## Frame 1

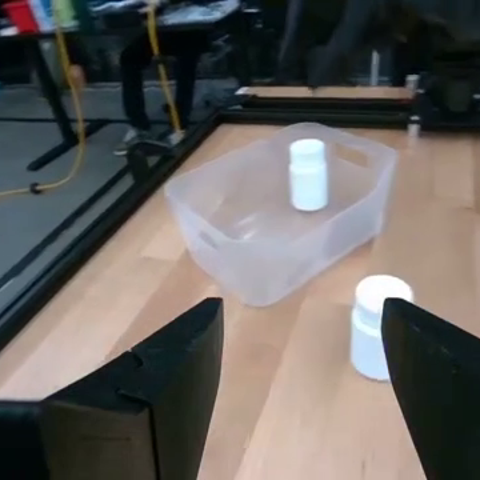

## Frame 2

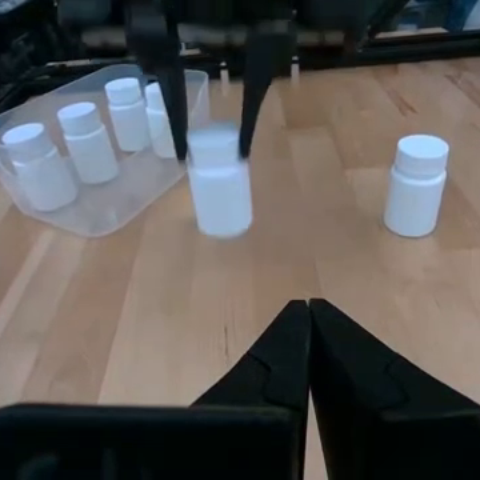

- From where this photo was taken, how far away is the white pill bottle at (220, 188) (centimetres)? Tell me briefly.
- The white pill bottle at (220, 188) has a depth from the camera of 28.5 centimeters.
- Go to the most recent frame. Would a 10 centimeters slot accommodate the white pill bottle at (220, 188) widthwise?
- Yes
